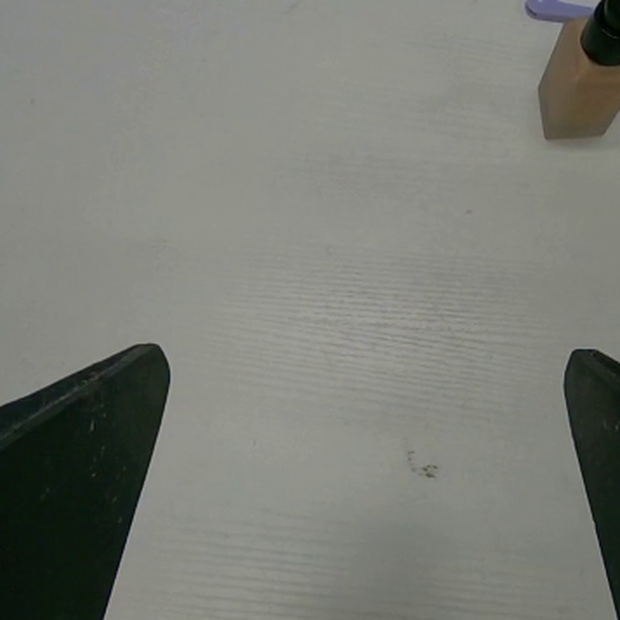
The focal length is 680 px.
Reading the camera's view from left to right, is the gripper reached before the dark cap located at (615, 28)?
[A] no
[B] yes

[B] yes

In a top-bottom mirrored copy of this photo, which side shows the dark cap located at (615, 28), left or right?
[A] left
[B] right

[B] right

If this photo were cut into a left photo and a right photo, which one, right or left, would the bottle located at (593, 73) mostly fit into?
[A] left
[B] right

[B] right

Taking rightward in the camera view as positive, is the sideways position of the bottle located at (593, 73) minus that of the gripper positive or negative?
[A] positive
[B] negative

[A] positive

